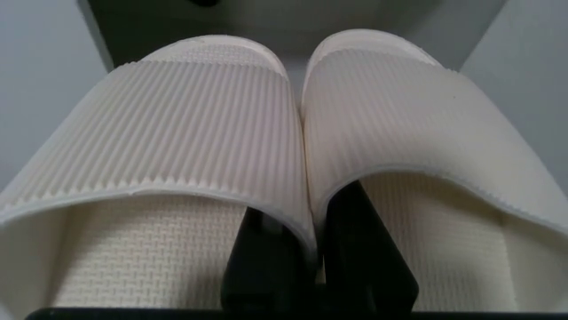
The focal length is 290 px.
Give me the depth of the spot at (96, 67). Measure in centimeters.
21.3

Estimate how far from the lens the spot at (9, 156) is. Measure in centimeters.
29.7

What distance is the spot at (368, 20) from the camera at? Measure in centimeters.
39.6

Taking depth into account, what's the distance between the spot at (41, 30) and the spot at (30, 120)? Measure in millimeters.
106

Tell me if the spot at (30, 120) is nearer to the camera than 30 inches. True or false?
true

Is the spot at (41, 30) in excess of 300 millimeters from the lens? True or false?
false

